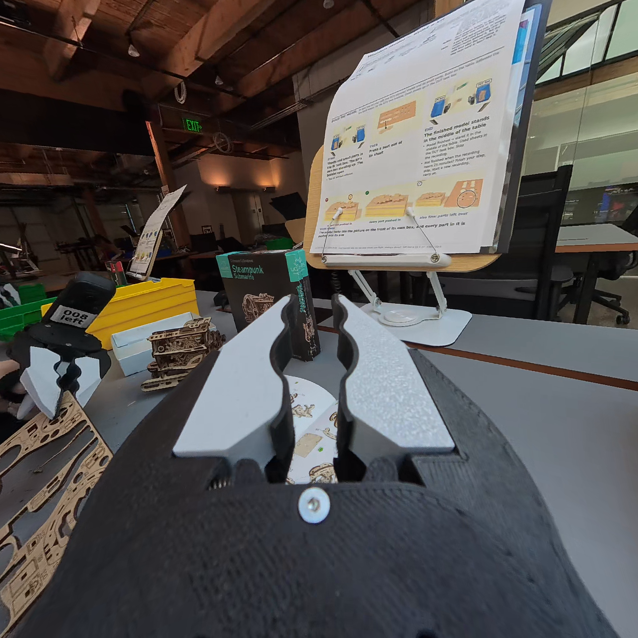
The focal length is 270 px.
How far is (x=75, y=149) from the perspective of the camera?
3917mm

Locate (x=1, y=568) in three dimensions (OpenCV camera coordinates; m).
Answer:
(-0.227, 0.179, 0.192)

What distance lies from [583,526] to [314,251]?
0.46 meters

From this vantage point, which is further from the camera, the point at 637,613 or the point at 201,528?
the point at 637,613

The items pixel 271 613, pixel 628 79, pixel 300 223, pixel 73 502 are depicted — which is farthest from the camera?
pixel 628 79

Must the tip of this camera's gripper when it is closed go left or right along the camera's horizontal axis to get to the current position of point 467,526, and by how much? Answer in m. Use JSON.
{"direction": "right", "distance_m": 0.028}

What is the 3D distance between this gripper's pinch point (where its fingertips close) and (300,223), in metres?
2.33

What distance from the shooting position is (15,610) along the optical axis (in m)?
0.15

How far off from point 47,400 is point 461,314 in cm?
58.7

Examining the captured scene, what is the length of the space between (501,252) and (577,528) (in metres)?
0.26

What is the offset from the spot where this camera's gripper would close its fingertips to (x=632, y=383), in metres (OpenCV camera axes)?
(0.336, 0.082, 0.132)

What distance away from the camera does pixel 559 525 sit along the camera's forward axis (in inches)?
6.93

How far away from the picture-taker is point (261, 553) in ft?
0.14

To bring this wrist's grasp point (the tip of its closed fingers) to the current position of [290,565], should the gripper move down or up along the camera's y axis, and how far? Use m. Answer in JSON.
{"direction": "down", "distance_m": 0.053}

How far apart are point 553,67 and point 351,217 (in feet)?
16.56

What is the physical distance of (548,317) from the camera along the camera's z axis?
1.09 meters

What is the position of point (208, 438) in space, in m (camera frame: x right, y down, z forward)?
(-0.027, 0.029, 0.066)

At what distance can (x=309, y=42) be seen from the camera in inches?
151.89

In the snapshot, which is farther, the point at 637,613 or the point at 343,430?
the point at 637,613

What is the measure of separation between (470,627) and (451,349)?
1.331 ft

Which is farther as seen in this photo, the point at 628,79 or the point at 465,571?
the point at 628,79

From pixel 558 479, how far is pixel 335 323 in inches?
8.79

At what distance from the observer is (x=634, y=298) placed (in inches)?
89.35

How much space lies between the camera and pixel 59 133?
3.75m

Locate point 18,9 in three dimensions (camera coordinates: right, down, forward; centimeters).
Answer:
(-271.3, -279.4, 241.9)

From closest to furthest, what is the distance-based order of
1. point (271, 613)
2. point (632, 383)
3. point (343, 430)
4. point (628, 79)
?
point (271, 613)
point (343, 430)
point (632, 383)
point (628, 79)

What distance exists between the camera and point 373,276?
11.340 ft
